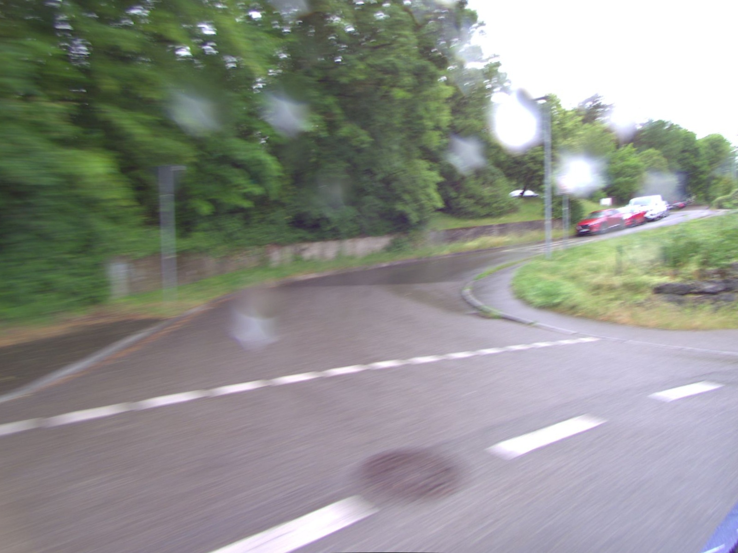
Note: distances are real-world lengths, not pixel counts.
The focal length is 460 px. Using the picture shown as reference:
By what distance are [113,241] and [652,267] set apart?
13343 mm

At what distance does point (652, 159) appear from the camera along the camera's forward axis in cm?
5927

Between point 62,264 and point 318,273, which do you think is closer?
point 62,264

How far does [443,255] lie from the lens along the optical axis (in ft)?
82.0

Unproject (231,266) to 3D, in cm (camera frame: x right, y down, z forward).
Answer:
(-484, -36, 1637)

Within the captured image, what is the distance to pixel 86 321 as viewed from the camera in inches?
318

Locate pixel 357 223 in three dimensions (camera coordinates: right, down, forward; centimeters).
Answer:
(-58, -267, 2397)

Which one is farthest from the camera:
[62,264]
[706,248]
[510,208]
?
[510,208]

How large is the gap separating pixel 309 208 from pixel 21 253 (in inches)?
488

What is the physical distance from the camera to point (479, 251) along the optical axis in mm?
26374

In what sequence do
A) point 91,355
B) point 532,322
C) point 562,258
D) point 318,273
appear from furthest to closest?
point 318,273 → point 562,258 → point 532,322 → point 91,355

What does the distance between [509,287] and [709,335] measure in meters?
5.45

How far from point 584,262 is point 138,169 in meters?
12.0

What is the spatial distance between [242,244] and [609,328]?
40.6 ft

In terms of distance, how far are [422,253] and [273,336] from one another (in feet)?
56.6

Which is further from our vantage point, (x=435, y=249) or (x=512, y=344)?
(x=435, y=249)

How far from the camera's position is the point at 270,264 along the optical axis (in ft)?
59.8

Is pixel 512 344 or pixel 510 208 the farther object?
pixel 510 208

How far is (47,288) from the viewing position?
8269 millimetres

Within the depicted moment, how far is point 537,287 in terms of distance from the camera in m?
12.8

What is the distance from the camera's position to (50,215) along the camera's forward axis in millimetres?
8094

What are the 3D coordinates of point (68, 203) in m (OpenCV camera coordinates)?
(-5.44, -1.27, 8.55)

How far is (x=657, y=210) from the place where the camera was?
113 feet
